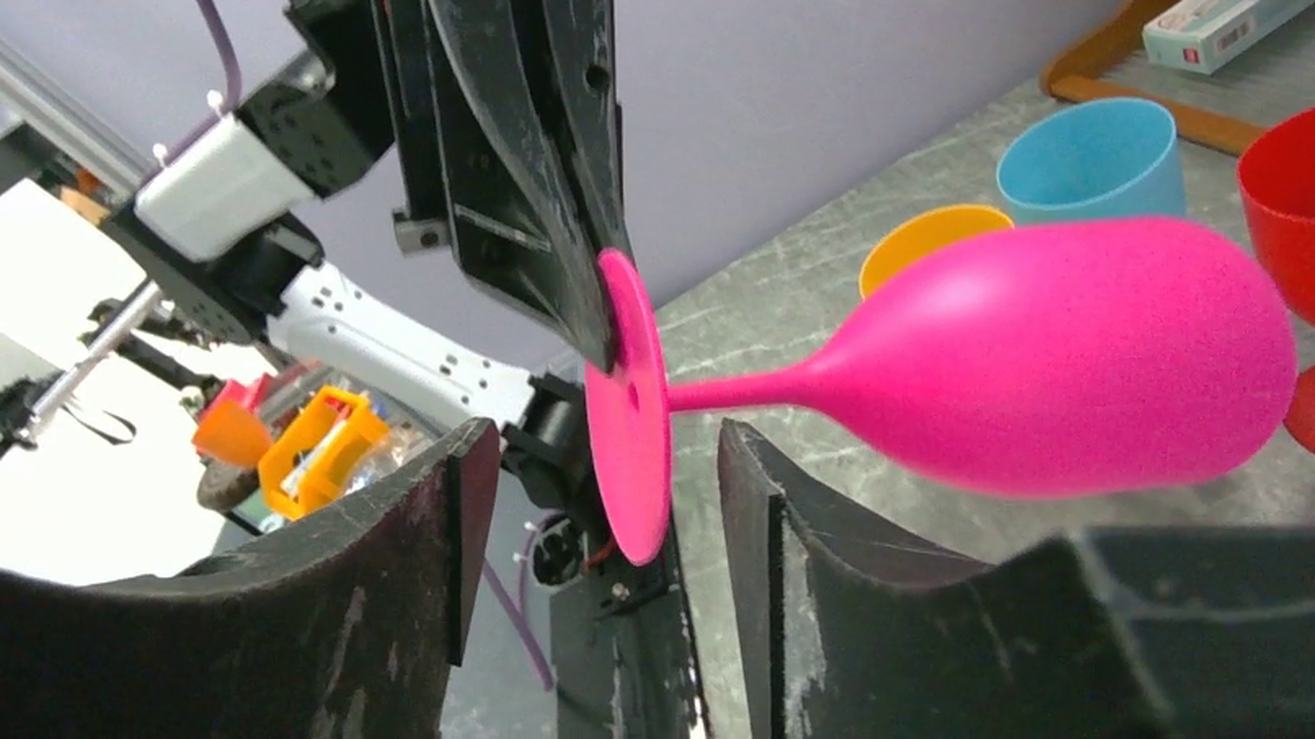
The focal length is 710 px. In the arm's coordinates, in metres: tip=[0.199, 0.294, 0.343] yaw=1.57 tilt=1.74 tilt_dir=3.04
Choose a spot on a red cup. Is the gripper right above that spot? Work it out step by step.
Red cup: pixel (1278, 159)
Where the gripper would land: below the image
Gap right in the image ≈ 0.232 m
Gap up in the image ≈ 0.194 m
Image right, in the arm's axes = (cos(yaw), sin(yaw)) = (cos(1.57), sin(1.57)) = (0.001, 1.000)
Image up, in the arm's axes = (-sin(yaw), cos(yaw)) = (-1.000, 0.001)
Move = gap right × image right + gap up × image up = 0.232 × (0.001, 1.000) + 0.194 × (-1.000, 0.001) = (-0.194, 0.232) m
New position = tip + move = (0.199, 0.294) + (-0.194, 0.232) = (0.005, 0.526) m
Distance to move = √((-0.194)² + 0.232²) = 0.302 m
Lined up (within 0.02 m)? 0.302 ≥ 0.02, so no
